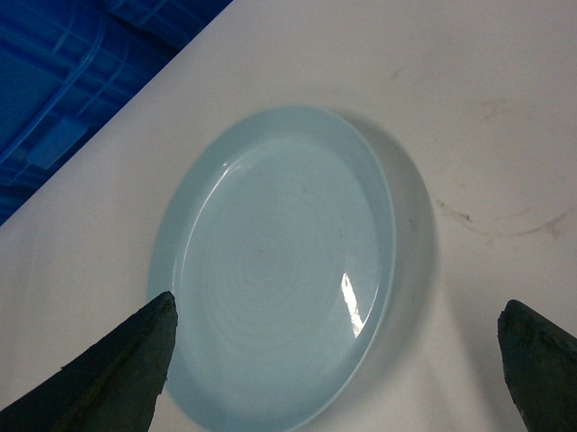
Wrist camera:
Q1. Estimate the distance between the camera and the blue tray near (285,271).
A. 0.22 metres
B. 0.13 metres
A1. A

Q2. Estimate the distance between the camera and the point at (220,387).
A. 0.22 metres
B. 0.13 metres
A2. A

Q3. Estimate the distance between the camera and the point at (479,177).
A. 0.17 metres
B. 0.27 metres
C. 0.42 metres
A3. A

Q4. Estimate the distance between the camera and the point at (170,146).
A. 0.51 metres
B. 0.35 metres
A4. B

